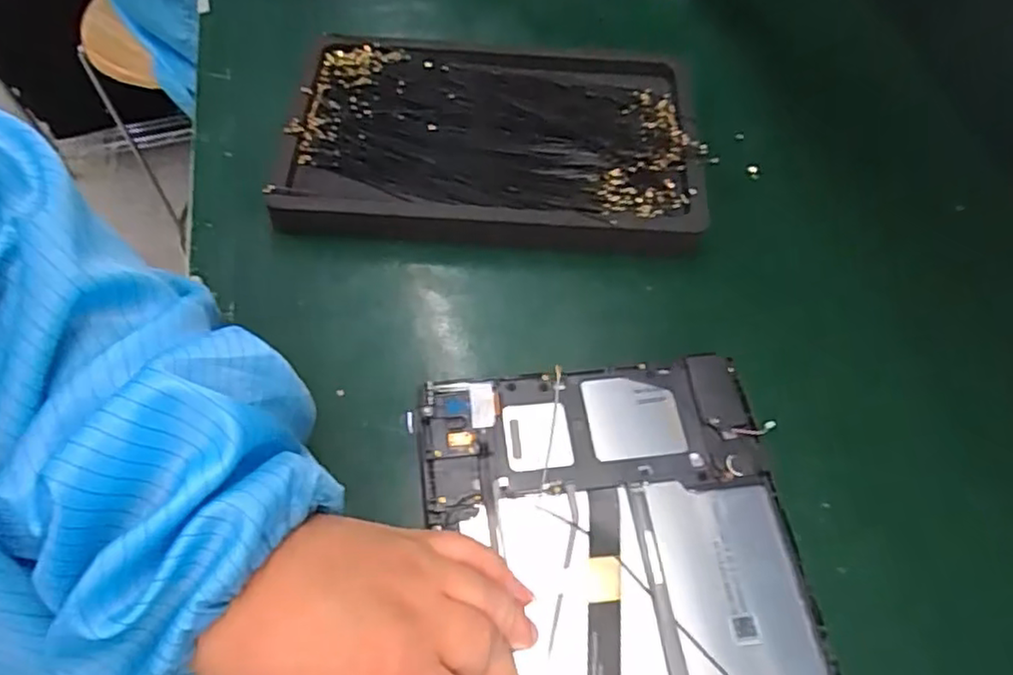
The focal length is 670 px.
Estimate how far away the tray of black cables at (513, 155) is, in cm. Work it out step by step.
Endpoints: (283, 135), (704, 161)
True span: about 26.2 cm
Span in pixels = sqrt((704 - 283)^2 + (161 - 135)^2) = 422 px
Depth = focal length * true span / span in pixels = 670 * 26.2 / 422 = 41.6 cm
